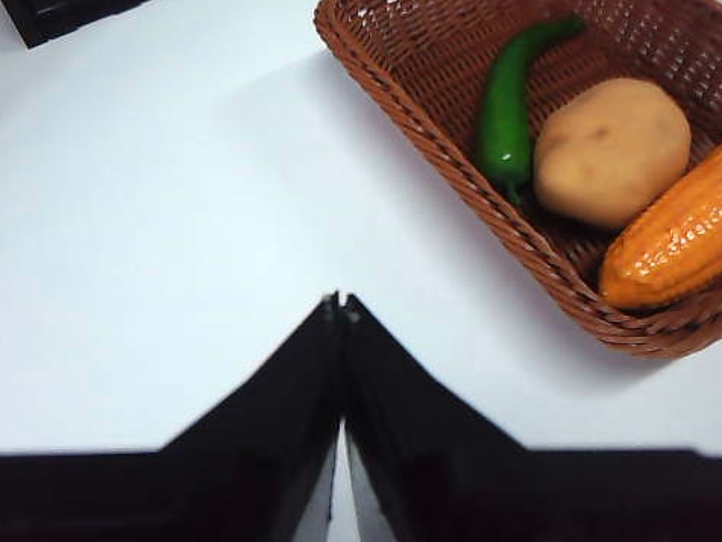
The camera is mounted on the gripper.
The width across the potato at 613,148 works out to eight centimetres.
